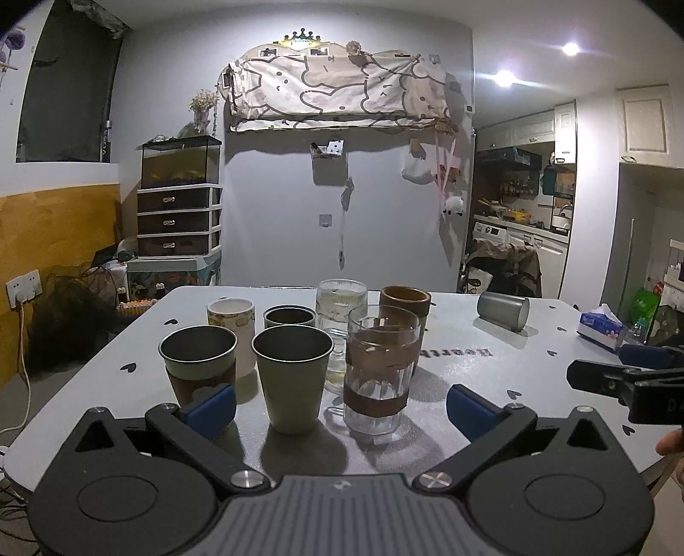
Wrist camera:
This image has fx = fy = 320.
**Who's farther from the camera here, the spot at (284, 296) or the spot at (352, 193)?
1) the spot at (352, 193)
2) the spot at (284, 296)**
1)

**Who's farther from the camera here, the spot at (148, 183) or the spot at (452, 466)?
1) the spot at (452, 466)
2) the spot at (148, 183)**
2)

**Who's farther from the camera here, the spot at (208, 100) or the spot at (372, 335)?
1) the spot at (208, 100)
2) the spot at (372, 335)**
1)

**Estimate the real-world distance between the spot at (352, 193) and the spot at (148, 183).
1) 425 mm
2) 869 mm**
2)

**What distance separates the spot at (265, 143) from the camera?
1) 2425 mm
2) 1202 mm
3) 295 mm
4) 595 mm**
2)

